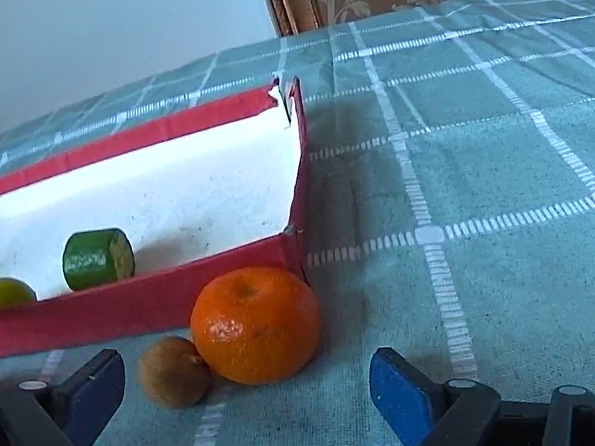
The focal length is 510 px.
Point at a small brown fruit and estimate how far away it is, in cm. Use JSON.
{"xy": [176, 377], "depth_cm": 16.5}
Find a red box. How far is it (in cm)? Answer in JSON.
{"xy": [206, 187], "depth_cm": 31.2}
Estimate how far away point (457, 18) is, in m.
0.474
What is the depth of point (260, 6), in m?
0.830
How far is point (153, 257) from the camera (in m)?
0.266
